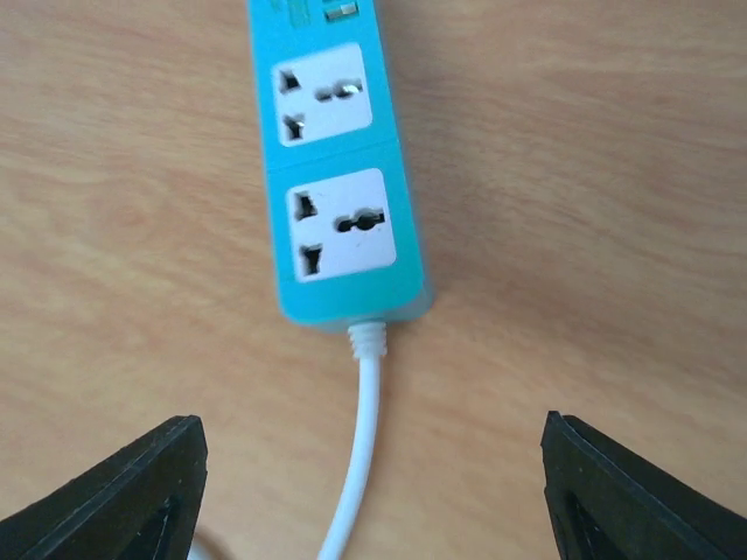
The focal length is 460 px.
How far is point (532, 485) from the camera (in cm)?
15.2
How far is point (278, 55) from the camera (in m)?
0.169
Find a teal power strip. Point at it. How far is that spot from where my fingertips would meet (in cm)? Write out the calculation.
Where the fingertips would meet: at (373, 439), depth ≈ 9.5 cm
Teal power strip: at (346, 238), depth ≈ 14.9 cm
Forward = object depth − fingertip depth = 14.9 − 9.5 = 5.4 cm
Right of the fingertips ≈ -0.8 cm
Down from the fingertips ≈ -4.6 cm
Total distance = √(forward² + right² + down²) = √(5.4² + (-0.8)² + (-4.6)²) = 7.1 cm
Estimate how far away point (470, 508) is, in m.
0.155
